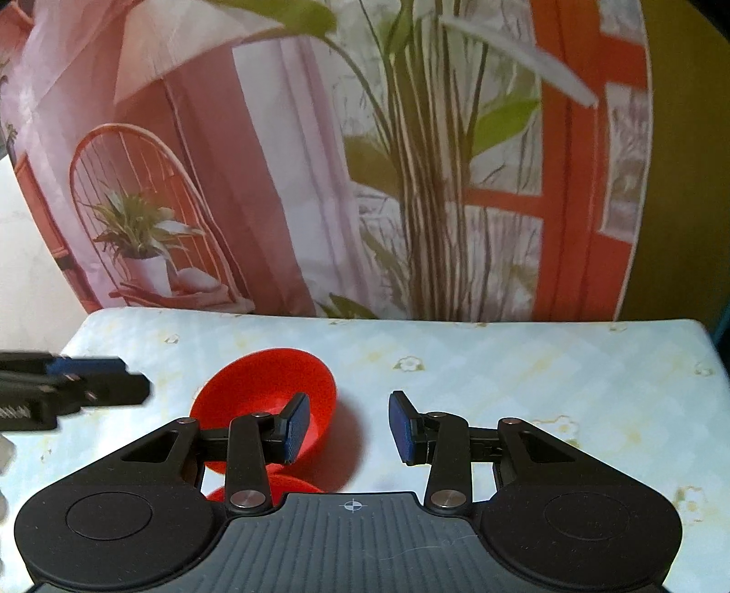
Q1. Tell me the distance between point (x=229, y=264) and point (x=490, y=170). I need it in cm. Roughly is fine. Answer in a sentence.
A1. distance from point (x=229, y=264) to point (x=490, y=170) is roughly 38 cm

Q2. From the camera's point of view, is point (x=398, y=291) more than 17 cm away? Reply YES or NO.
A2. YES

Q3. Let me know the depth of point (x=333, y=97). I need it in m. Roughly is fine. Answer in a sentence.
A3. Measured from the camera, point (x=333, y=97) is 0.27 m away.

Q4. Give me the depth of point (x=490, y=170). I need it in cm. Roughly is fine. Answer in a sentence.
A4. The depth of point (x=490, y=170) is 27 cm.

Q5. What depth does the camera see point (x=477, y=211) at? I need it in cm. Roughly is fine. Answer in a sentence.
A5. From where the picture was taken, point (x=477, y=211) is about 30 cm away.

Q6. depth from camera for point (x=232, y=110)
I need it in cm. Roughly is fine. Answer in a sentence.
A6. The distance between the lens and point (x=232, y=110) is 31 cm.

